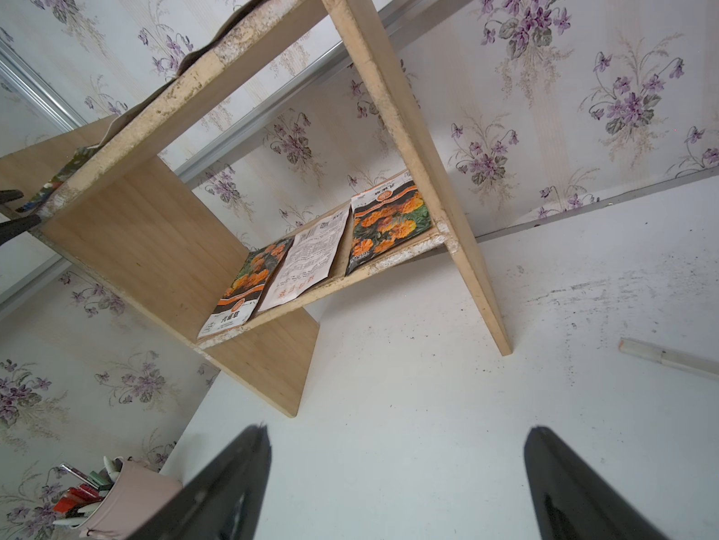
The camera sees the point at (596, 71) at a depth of 409 millimeters.
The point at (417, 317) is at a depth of 546 millimeters.
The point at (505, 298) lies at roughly 465 millimeters from the camera.
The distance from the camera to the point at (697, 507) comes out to 222 millimeters.
